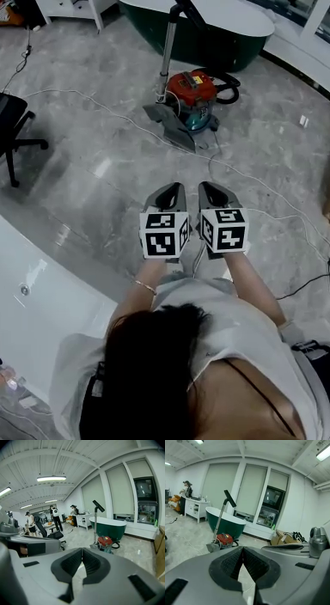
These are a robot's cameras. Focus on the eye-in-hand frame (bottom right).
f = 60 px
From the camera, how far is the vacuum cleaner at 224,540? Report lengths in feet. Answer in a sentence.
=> The vacuum cleaner at 224,540 appears at a camera distance of 2.8 ft.
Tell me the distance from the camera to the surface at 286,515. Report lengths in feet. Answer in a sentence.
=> The surface at 286,515 is at a depth of 5.8 ft.
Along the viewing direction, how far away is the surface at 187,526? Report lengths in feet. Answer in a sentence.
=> The camera is separated from the surface at 187,526 by 4.2 ft.
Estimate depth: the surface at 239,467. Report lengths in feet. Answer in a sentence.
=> The image puts the surface at 239,467 at a depth of 5.1 ft.
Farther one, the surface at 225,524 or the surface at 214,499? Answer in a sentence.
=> Of the surface at 225,524 and the surface at 214,499, the more distant from the viewpoint is the surface at 214,499.
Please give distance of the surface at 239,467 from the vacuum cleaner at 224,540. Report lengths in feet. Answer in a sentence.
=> The surface at 239,467 and the vacuum cleaner at 224,540 sit about 7.6 ft from each other.
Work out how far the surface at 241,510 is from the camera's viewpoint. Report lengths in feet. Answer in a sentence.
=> In camera coordinates, the surface at 241,510 has a depth of 6.9 ft.
